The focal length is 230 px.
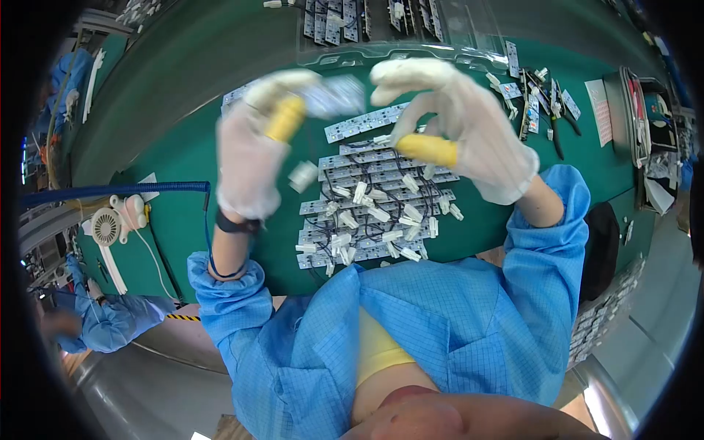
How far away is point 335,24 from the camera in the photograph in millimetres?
234

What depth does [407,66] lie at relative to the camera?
0.402ft

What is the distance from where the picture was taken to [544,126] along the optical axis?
0.892 ft

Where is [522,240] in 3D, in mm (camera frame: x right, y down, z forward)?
(228, 39, 264)

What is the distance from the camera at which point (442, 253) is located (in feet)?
1.114

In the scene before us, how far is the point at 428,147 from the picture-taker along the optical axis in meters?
0.148

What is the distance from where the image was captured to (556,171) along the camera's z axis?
265 mm

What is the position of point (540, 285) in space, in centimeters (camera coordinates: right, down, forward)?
(21.9, 8.9, 20.5)

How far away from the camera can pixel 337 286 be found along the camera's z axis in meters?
0.251

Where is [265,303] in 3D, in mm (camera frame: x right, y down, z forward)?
(-142, 130, 287)

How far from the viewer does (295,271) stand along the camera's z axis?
0.387 metres

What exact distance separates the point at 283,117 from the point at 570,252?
0.381 m

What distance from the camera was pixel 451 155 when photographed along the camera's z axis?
14.6cm
